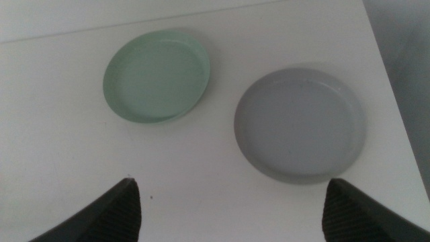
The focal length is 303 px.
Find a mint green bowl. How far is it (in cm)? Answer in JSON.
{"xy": [156, 77], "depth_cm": 54.7}
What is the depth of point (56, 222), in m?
0.453
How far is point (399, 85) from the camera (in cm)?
74.5
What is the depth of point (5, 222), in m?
0.469
